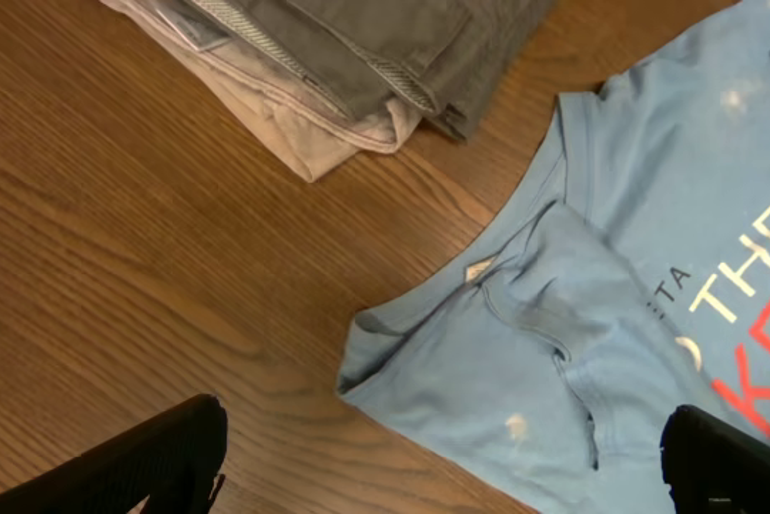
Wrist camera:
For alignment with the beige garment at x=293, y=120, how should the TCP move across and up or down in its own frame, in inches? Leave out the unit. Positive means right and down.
[-3.6, -1.0]
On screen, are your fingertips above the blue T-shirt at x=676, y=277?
no
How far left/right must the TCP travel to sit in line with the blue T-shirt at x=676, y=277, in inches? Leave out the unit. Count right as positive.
+6.1
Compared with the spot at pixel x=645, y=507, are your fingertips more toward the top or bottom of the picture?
top
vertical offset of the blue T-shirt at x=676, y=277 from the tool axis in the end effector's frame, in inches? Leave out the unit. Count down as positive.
+3.1
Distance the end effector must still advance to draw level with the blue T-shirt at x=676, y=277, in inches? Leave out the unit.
8.1
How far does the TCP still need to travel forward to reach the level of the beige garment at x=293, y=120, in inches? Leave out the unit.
8.4
